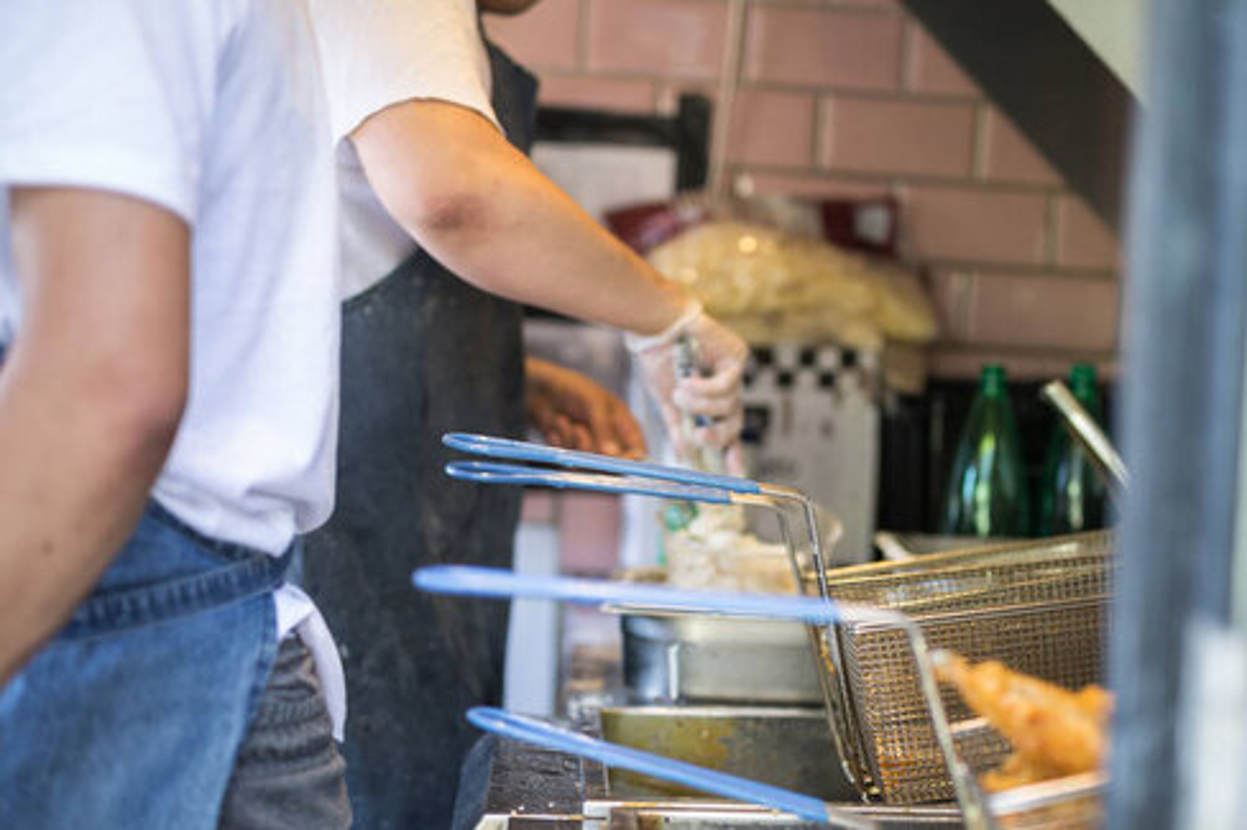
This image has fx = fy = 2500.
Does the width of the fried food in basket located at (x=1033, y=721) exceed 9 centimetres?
No.
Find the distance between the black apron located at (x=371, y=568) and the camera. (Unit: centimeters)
About 210 centimetres.
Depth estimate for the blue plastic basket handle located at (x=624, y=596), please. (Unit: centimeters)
About 126 centimetres.
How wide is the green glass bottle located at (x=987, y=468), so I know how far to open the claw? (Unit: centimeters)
About 8 centimetres.
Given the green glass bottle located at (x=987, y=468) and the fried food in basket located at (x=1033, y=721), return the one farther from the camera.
The green glass bottle.
